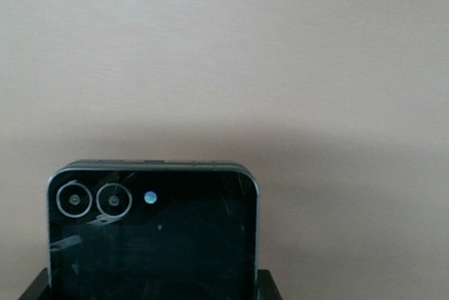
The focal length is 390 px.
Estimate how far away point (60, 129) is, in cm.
20.0
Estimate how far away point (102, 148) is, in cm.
20.1
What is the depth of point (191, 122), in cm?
19.6
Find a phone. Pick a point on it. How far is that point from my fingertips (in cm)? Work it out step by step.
Where the fingertips would meet: pixel (156, 283), depth ≈ 16.4 cm
Phone: pixel (153, 270), depth ≈ 13.2 cm
Ahead = object depth - fingertip depth = 13.2 - 16.4 = -3.2 cm
Right of the fingertips ≈ 0.1 cm
Down from the fingertips ≈ -1.7 cm
Total distance = √(ahead² + right² + down²) = √((-3.2)² + 0.1² + (-1.7)²) = 3.6 cm
